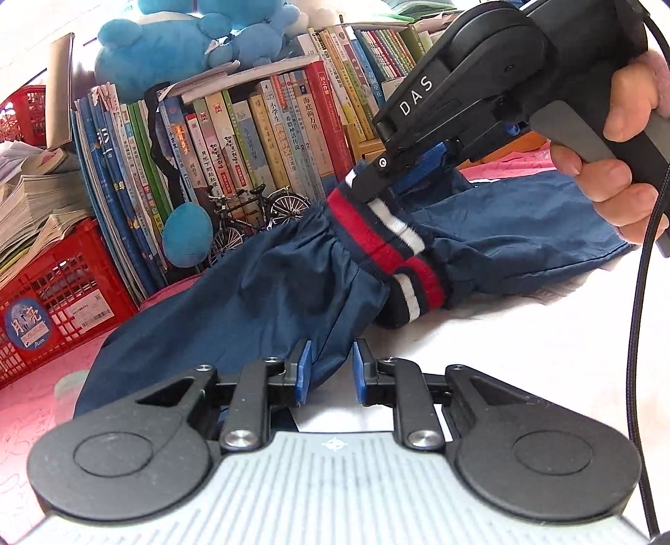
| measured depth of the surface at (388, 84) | 43.2cm. |
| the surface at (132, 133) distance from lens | 29.6cm. |
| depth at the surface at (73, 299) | 29.6cm. |
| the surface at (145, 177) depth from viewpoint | 32.4cm. |
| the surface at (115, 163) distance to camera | 28.7cm. |
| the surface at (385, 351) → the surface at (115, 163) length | 35.4cm. |
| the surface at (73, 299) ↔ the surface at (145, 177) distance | 18.4cm. |
